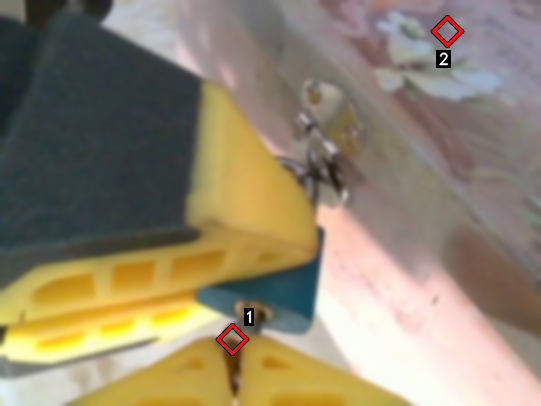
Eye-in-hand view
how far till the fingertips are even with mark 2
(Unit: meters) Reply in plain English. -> Mark 2 is 0.061 meters ahead.
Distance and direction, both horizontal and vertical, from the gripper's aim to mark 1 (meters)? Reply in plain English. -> Adjust 0.000 meters to the right and 0.008 meters up.
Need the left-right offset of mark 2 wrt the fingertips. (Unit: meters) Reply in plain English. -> Estimate: 0.057 meters to the right.
